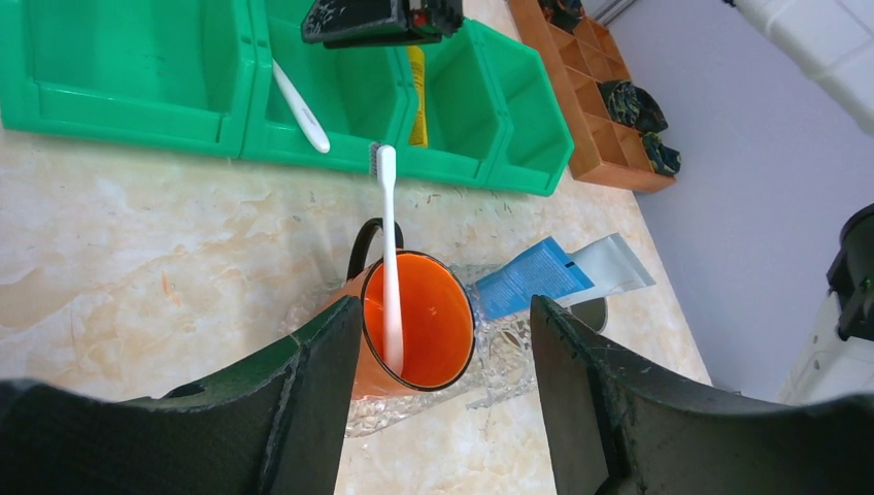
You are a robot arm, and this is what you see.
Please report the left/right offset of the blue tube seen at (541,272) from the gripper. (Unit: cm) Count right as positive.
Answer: 6.3
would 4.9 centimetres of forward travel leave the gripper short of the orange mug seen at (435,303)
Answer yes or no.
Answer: Yes.
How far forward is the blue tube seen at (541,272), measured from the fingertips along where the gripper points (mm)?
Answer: 94
